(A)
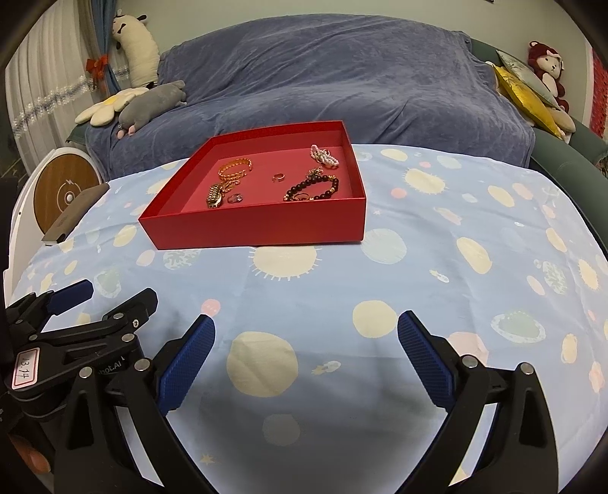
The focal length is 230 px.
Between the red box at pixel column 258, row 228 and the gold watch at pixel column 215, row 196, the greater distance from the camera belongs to the gold watch.
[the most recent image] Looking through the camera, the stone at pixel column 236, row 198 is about 11.5 inches away.
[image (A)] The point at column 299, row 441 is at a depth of 4.3 inches.
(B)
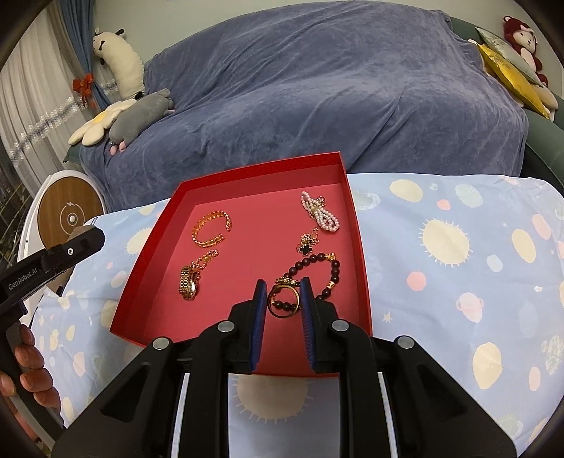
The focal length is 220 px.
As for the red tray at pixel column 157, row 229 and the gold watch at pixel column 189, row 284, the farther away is the red tray.
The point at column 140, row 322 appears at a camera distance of 7.7 inches.
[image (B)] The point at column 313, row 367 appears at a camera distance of 2.6 inches.
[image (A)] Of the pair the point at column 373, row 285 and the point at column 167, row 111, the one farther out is the point at column 167, row 111.
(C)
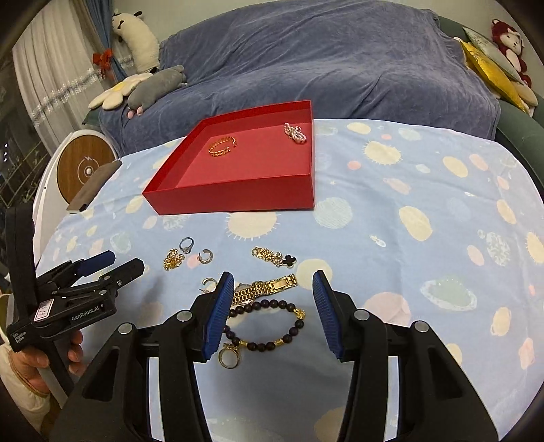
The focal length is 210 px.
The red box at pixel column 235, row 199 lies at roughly 9.6 inches from the camera.
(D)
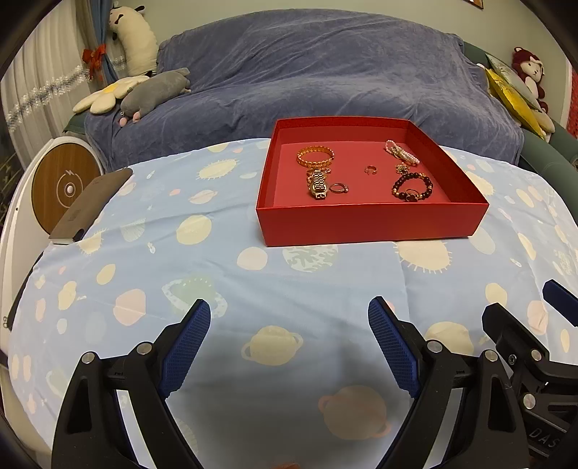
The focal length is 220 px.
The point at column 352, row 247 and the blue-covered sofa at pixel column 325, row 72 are 40.8 inches apart.
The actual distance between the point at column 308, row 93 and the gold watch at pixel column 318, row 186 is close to 25.0 inches.
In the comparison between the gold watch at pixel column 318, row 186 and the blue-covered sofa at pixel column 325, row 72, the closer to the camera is the gold watch.
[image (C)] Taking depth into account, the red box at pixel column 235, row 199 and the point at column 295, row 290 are 4.9 inches apart.
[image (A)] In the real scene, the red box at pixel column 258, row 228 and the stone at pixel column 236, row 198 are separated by 4.0 inches, point to point.
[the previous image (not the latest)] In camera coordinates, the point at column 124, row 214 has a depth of 12.8 inches.
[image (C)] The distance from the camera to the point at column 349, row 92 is 25.4 inches.
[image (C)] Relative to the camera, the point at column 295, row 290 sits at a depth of 7.3 inches.
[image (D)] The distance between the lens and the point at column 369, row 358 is 5.5 inches.
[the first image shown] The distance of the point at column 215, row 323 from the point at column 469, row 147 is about 37.9 inches.
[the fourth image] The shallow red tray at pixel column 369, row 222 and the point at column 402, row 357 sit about 5.4 inches from each other.
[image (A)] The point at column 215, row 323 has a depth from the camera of 6.9 inches.
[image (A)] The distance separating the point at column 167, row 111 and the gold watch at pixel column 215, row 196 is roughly 44.8 inches.
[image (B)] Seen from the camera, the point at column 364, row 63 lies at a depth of 28.3 inches.
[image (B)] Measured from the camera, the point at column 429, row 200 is 9.1 inches away.
